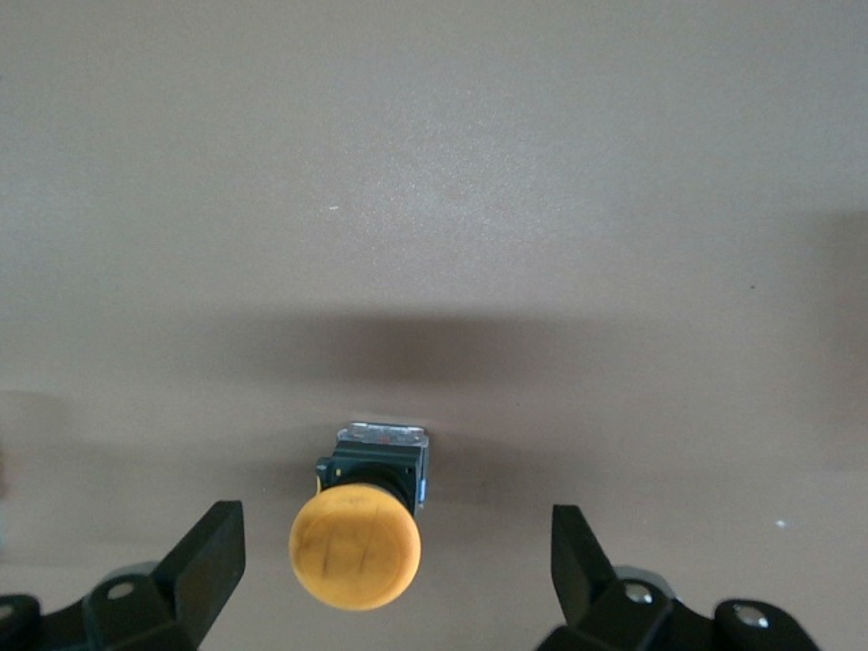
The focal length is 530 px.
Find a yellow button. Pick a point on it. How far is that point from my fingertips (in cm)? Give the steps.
Where the fingertips would meet: at (402, 518), depth ≈ 16.4 cm
Yellow button: at (354, 536), depth ≈ 14.8 cm
Ahead = object depth − fingertip depth = 14.8 − 16.4 = -1.6 cm
Right of the fingertips ≈ -1.3 cm
Down from the fingertips ≈ -0.1 cm
Distance = √(ahead² + right² + down²) = √((-1.6)² + (-1.3)² + (-0.1)²) = 2.1 cm
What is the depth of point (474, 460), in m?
0.23
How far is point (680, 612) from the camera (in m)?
0.10
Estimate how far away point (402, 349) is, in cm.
22.1
